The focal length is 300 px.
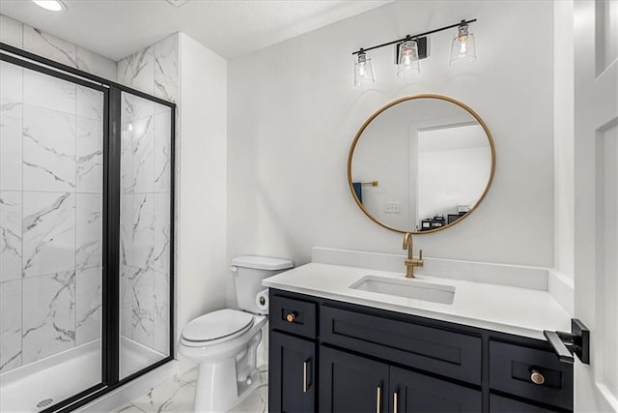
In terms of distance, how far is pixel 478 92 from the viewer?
1.52m

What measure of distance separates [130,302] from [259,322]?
0.89 m

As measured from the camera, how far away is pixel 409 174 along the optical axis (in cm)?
167

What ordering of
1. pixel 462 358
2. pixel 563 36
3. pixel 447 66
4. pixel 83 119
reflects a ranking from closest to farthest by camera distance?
pixel 462 358 → pixel 563 36 → pixel 447 66 → pixel 83 119

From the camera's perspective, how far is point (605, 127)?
548mm

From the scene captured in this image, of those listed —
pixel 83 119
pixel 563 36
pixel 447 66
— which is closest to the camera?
pixel 563 36

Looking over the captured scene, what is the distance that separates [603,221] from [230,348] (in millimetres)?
1673

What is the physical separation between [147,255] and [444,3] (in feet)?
7.93

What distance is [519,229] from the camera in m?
1.43

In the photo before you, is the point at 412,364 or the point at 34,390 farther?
the point at 34,390

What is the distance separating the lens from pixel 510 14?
56.9 inches

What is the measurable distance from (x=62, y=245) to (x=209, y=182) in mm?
1043

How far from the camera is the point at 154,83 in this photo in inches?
87.1

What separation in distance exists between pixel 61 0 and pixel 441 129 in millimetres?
2298

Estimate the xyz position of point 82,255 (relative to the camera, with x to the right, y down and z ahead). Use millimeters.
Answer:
(-1562, 340, 2043)

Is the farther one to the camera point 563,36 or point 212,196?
point 212,196

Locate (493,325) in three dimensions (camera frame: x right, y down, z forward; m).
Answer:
(0.62, 0.40, 0.99)

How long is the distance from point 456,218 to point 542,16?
1.01m

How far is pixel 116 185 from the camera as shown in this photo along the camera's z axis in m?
1.80

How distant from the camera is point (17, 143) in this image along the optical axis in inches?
70.1

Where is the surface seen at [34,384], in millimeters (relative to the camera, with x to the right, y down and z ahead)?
(-1691, 1094, 1823)

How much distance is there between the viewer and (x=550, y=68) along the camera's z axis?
1364 mm
